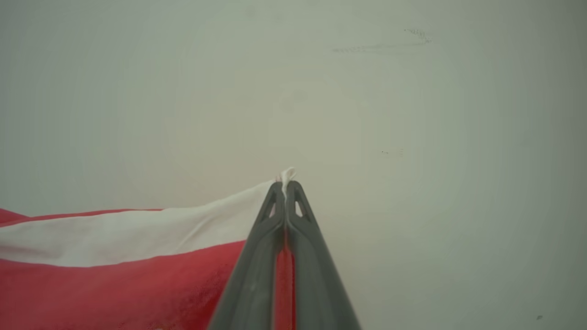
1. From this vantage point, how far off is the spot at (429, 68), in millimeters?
approx. 244 millimeters
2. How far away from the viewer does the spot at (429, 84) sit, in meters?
approx. 0.243 meters
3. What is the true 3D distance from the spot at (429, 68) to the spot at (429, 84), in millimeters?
approx. 18 millimeters
